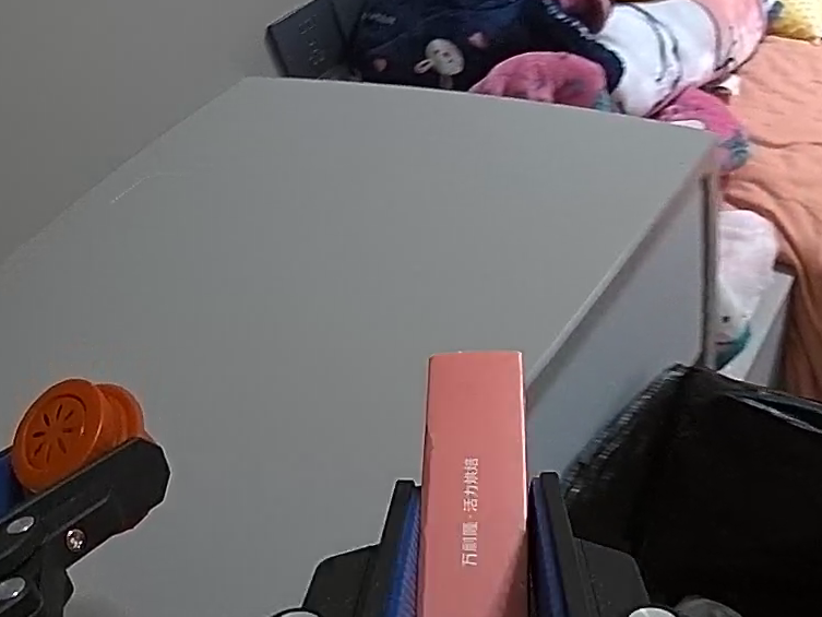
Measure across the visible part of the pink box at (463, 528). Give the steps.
Physical size ≈ 1.7 cm
Endpoints: (423, 528), (526, 528)
Size in the image = 526 - 423 = 103 px
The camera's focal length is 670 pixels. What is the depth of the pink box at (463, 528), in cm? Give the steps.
Distance from the camera = focal length * physical size / size in the image = 670 * 1.7 / 103 = 11.1 cm
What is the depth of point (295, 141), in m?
0.494
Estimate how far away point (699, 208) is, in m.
0.388
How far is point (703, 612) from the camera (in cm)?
42.7
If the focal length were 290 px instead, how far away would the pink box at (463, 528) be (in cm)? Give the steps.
Distance from the camera = focal length * physical size / size in the image = 290 * 1.7 / 103 = 4.8 cm
